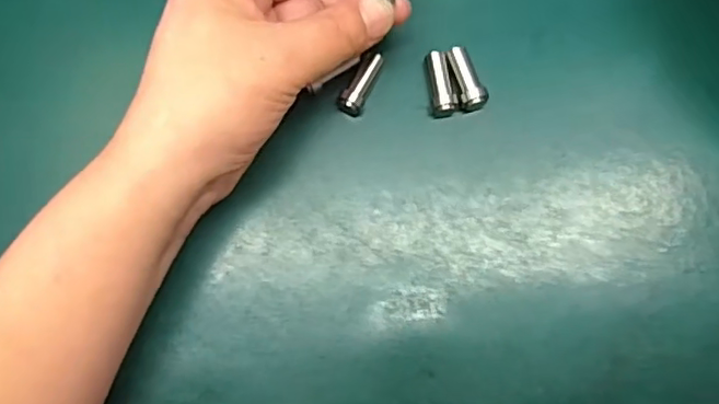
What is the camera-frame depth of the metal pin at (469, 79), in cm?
27.2
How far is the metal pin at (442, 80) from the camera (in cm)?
27.4
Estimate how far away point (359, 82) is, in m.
0.273
